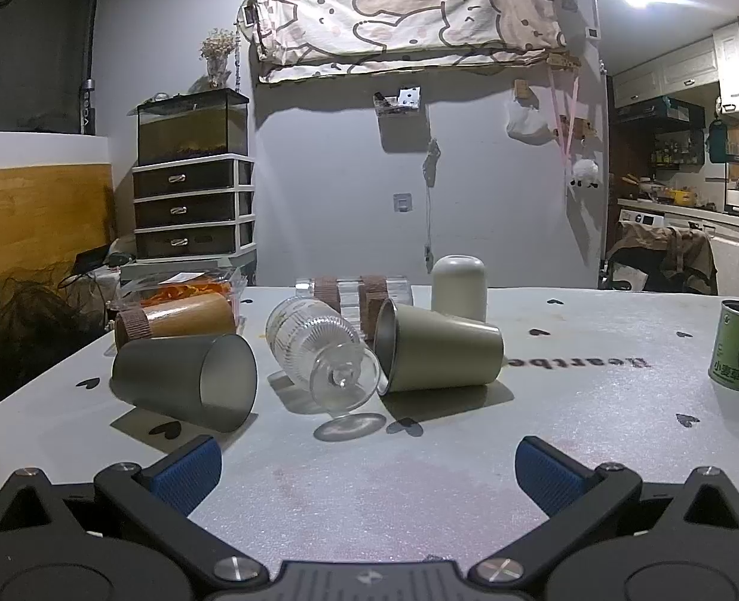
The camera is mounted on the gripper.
So how far away from us is the surface at (20, 415) in this picture?
A. 0.158 metres B. 0.077 metres C. 0.326 metres
C
What distance separates the table @ (489, 438) from the camera?
A. 0.311 metres B. 0.135 metres C. 0.205 metres
A
quick q: the surface at (619, 60) under 1 metre from the cam?
A. No B. Yes
A
Tell me the distance from the camera to the surface at (190, 154).
A. 1.712 metres B. 1.148 metres
B
